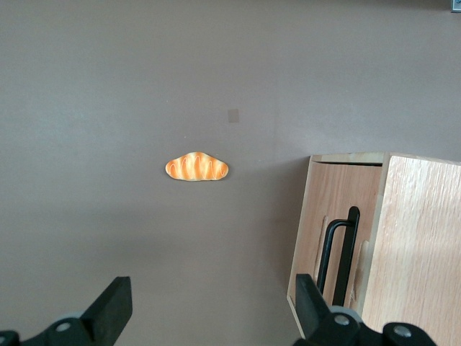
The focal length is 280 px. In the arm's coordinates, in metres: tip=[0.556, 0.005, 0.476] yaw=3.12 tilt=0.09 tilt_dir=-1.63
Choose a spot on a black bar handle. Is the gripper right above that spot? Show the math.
Black bar handle: pixel (340, 252)
Going straight down, the gripper lands at: (225, 184)
Gap right in the image ≈ 0.174 m
Gap up in the image ≈ -0.079 m
Image right, in the arm's axes = (cos(yaw), sin(yaw)) = (cos(3.12), sin(3.12)) = (-1.000, 0.022)
Image up, in the arm's axes = (-sin(yaw), cos(yaw)) = (-0.022, -1.000)
Move = gap right × image right + gap up × image up = 0.174 × (-1.000, 0.022) + (-0.079) × (-0.022, -1.000) = (-0.172, 0.083) m
Target = tip + move = (0.556, 0.005) + (-0.172, 0.083) = (0.384, 0.088) m
Length of the move = √((-0.172)² + 0.083²) = 0.191 m
Lined up (within 0.02 m)? 0.191 ≥ 0.02, so no
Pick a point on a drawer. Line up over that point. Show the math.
Drawer: pixel (333, 231)
Going straight down, the gripper lands at: (225, 184)
Gap right in the image ≈ 0.149 m
Gap up in the image ≈ -0.037 m
Image right, in the arm's axes = (cos(yaw), sin(yaw)) = (cos(3.12), sin(3.12)) = (-1.000, 0.022)
Image up, in the arm's axes = (-sin(yaw), cos(yaw)) = (-0.022, -1.000)
Move = gap right × image right + gap up × image up = 0.149 × (-1.000, 0.022) + (-0.037) × (-0.022, -1.000) = (-0.148, 0.040) m
Target = tip + move = (0.556, 0.005) + (-0.148, 0.040) = (0.408, 0.045) m
Length of the move = √((-0.148)² + 0.040²) = 0.153 m
Lined up already (within 0.02 m)? 0.153 ≥ 0.02, so no
